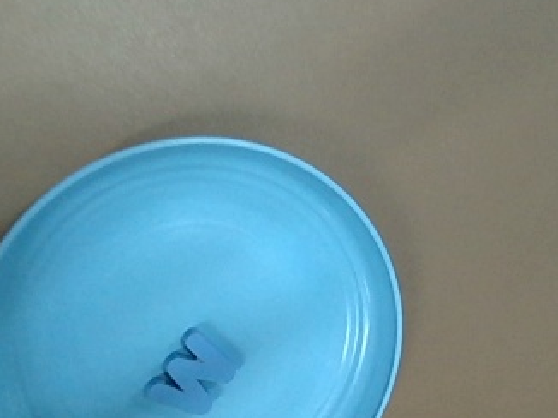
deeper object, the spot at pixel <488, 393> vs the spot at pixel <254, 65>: the spot at pixel <488, 393>
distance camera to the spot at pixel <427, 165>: 34 cm
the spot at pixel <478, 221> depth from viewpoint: 36 cm
